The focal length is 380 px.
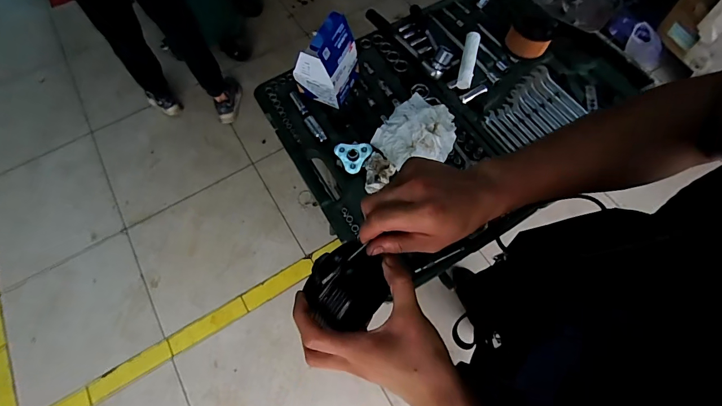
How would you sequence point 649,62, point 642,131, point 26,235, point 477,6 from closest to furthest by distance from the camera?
1. point 642,131
2. point 477,6
3. point 26,235
4. point 649,62

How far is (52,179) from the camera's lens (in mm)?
1701

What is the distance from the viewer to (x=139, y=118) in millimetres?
1825

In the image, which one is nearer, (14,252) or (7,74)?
(14,252)

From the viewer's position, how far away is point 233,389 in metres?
1.368

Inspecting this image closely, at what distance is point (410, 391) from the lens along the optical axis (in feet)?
1.122

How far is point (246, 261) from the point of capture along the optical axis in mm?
1577

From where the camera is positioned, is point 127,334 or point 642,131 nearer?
point 642,131

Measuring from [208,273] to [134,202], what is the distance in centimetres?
47.6

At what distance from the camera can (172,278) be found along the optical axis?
152.9 cm

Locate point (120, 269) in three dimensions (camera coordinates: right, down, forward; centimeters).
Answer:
(-96.2, 26.4, 153.9)

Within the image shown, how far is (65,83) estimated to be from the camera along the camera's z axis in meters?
1.907

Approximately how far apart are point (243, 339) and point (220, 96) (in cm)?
108.5

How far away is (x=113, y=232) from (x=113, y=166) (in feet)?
1.069

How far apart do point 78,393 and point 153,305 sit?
1.221 feet

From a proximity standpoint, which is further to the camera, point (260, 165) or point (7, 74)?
point (7, 74)

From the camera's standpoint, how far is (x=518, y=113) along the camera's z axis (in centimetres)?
78.9

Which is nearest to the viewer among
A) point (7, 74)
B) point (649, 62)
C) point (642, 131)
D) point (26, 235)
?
point (642, 131)

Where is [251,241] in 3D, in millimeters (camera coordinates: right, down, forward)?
(-456, 160, 1601)

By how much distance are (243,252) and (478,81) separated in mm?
1155

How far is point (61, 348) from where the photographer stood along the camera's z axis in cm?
145.1

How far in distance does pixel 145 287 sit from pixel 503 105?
4.835ft

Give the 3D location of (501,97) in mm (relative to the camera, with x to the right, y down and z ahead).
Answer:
(295, -222, 803)
